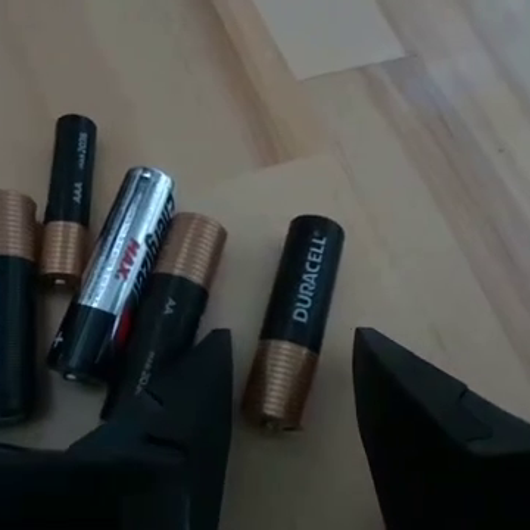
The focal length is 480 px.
To grab the black-copper battery near [65, 237], should the gripper move toward the right or left side of the image?
Answer:
left
If the arm picks up the black-copper battery near [65, 237] and sets it down on the black-and-copper battery near [308, 271], is its sideways motion in the image leftward?
Answer:
no
